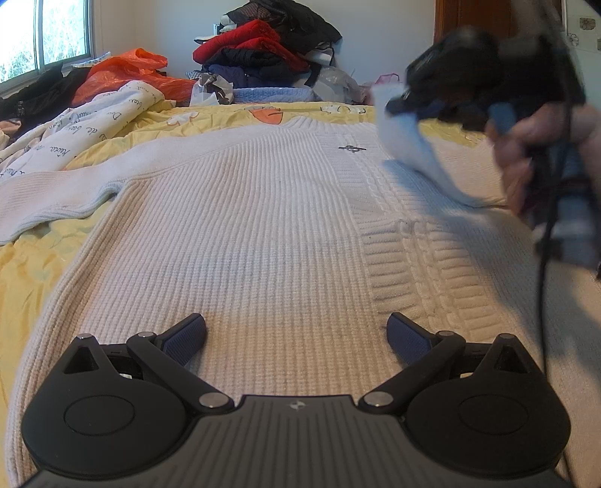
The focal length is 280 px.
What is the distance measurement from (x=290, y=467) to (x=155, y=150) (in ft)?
1.221

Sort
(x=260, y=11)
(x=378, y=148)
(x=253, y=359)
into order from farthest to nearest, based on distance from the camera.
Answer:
(x=260, y=11) > (x=378, y=148) > (x=253, y=359)

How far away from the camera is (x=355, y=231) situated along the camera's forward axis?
20.2 centimetres

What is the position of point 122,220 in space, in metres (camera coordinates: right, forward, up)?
(-0.143, 0.199, 0.024)

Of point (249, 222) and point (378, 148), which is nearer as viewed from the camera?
point (249, 222)

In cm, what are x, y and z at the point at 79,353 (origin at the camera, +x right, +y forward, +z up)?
(-7.4, 6.9, -3.5)

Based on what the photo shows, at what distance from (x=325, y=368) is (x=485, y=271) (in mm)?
142

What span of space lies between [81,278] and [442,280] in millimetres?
240

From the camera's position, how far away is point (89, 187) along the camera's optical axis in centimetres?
27.4

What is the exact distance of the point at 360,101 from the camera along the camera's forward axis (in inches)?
69.72

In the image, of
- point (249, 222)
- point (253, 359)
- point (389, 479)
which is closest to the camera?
point (389, 479)

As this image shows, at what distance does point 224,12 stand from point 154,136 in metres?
2.218

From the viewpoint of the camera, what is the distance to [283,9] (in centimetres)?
129.9

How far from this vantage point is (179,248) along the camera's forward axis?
18.4 centimetres

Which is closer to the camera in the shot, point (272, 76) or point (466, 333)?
point (466, 333)

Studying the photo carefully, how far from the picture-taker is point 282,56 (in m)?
1.375

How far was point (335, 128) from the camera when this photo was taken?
0.420 m

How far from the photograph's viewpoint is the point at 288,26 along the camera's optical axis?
54.82 inches

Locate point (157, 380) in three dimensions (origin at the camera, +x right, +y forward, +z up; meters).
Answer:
(-0.040, 0.067, -0.038)

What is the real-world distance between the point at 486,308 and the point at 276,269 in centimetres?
13.9

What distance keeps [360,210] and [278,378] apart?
15.3cm

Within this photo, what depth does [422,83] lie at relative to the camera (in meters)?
0.187
